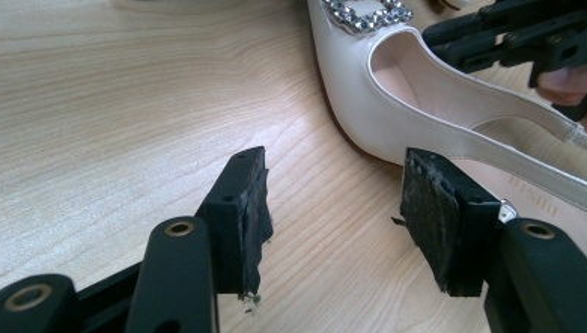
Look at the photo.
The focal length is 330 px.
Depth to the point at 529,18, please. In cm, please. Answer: roughly 22.0 cm
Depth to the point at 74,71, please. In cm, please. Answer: roughly 15.1 cm
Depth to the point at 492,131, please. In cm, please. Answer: roughly 28.8 cm
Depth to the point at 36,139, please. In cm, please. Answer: roughly 13.5 cm
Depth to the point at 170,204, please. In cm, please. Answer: roughly 14.8 cm
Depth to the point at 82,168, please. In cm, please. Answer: roughly 13.8 cm
